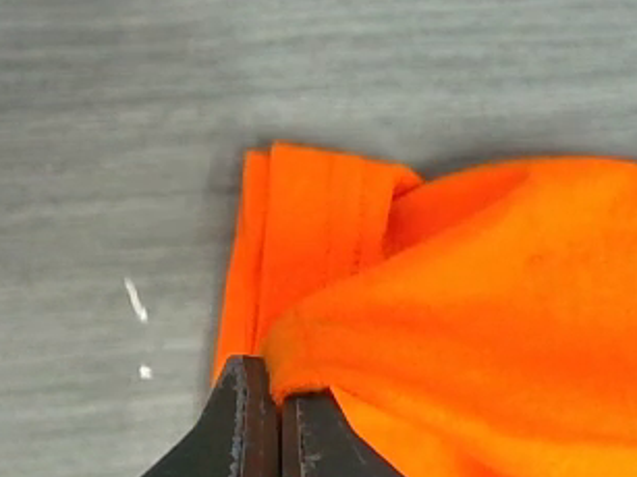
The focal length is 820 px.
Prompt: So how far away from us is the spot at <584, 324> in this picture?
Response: 0.191 m.

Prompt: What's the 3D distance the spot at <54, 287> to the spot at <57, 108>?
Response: 0.041 m.

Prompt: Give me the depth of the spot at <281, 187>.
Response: 0.191 m.

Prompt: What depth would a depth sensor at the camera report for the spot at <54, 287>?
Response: 0.190 m.

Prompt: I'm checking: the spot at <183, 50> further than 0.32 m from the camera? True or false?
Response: False.

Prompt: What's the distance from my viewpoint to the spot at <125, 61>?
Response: 0.187 m.

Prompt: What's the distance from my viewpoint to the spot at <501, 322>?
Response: 0.187 m.

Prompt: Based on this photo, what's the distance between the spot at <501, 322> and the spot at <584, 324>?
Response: 0.020 m.

